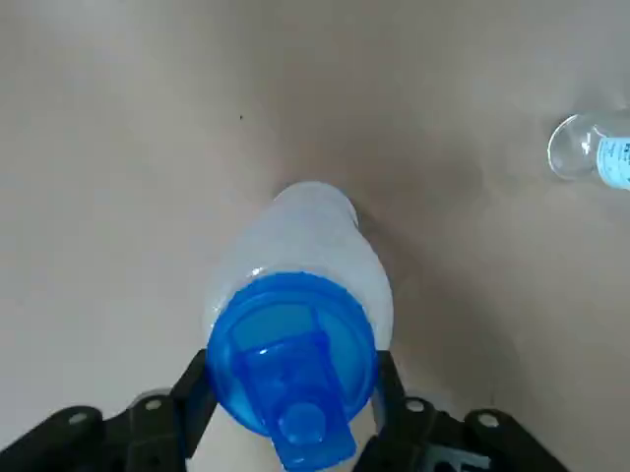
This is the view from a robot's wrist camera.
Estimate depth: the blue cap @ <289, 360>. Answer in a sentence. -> The z-distance from the camera to the blue cap @ <289, 360> is 12.6 cm.
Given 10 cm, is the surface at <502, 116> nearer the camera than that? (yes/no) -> No.
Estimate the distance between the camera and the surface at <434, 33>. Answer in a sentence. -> From where the picture was taken, the surface at <434, 33> is about 32.8 cm away.
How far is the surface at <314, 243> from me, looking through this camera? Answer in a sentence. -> Seen from the camera, the surface at <314, 243> lies at a depth of 16.4 cm.
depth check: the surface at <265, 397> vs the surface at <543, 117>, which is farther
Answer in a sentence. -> Of the surface at <265, 397> and the surface at <543, 117>, the more remote from the camera is the surface at <543, 117>.
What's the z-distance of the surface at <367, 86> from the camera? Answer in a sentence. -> From the viewpoint of this photo, the surface at <367, 86> is 33.9 cm away.
